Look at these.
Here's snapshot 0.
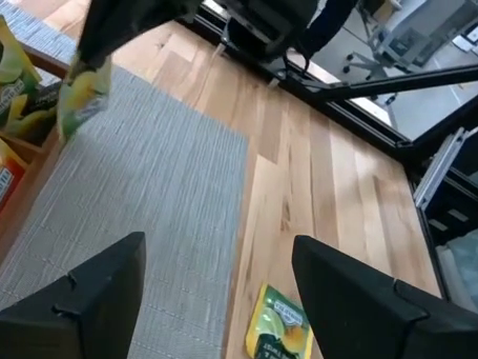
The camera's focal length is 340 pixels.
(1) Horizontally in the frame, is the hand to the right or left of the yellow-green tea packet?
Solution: right
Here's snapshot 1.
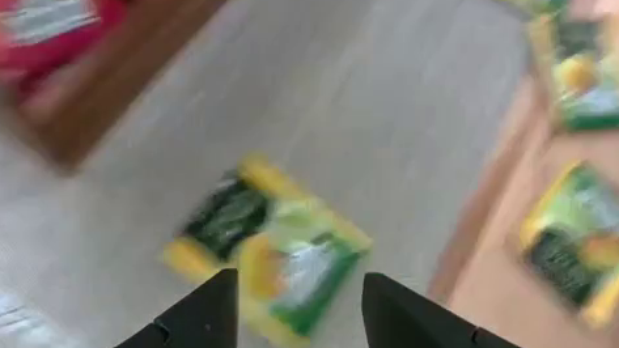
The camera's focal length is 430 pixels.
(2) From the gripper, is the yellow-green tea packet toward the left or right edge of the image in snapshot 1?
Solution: right
